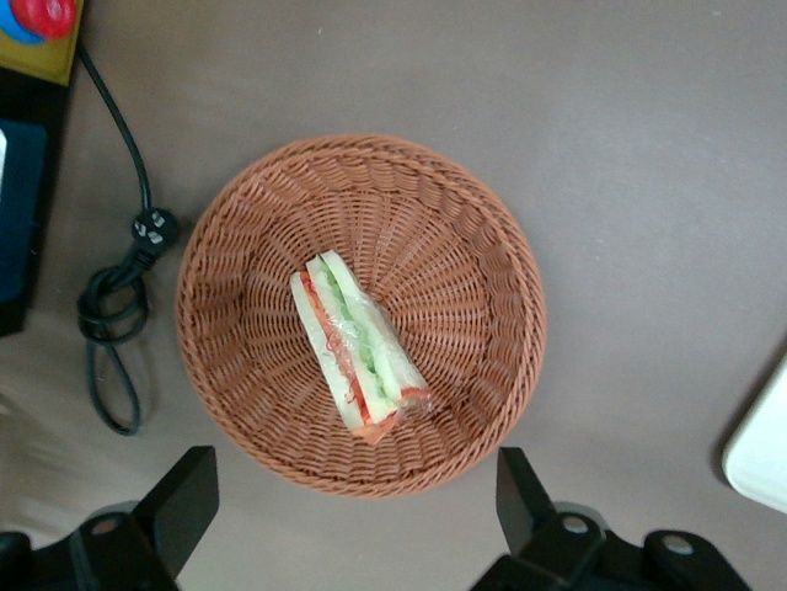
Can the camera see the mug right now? No.
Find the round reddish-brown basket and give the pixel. (x=472, y=240)
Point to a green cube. Green cube not visible.
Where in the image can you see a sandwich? (x=357, y=344)
